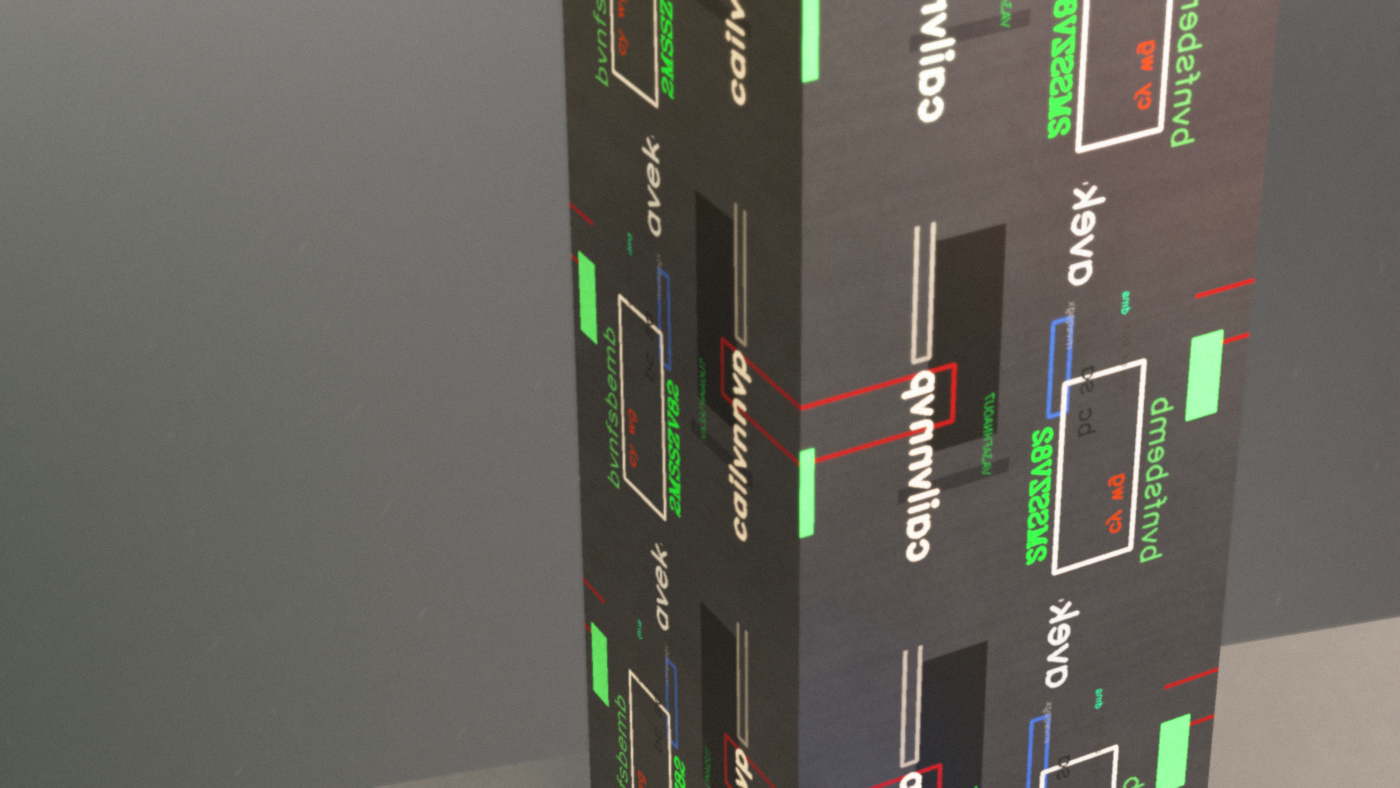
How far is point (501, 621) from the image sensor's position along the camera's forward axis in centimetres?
219.3

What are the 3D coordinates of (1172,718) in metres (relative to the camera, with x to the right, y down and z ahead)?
(0.072, 0.049, 0.458)

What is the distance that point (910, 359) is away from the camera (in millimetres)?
401

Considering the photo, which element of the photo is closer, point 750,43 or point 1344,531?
point 750,43

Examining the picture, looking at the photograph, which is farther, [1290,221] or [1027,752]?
[1290,221]

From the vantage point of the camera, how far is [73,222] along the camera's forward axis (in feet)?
9.056

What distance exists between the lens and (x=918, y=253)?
0.393 m

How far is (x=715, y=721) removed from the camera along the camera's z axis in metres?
0.447

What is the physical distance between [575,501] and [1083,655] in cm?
189.9

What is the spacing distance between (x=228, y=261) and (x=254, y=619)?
57.4cm

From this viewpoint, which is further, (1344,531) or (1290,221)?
(1290,221)

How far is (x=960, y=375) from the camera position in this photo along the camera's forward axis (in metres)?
0.406

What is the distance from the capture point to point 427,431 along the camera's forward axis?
7.969 feet

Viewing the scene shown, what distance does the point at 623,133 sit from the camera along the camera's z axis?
1.392 ft

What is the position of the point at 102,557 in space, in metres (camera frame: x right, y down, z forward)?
(-0.449, 0.123, 2.273)

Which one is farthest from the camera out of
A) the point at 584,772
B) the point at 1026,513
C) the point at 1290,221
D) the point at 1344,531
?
the point at 1290,221

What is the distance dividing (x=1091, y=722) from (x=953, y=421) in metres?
0.065

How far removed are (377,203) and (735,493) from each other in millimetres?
2394

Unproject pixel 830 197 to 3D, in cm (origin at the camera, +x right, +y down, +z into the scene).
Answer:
(1.6, -2.5, 38.2)

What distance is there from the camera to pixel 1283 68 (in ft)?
9.938

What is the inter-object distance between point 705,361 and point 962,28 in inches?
2.56

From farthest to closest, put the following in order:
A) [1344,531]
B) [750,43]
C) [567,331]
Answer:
1. [567,331]
2. [1344,531]
3. [750,43]

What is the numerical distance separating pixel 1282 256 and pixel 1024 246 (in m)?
2.326
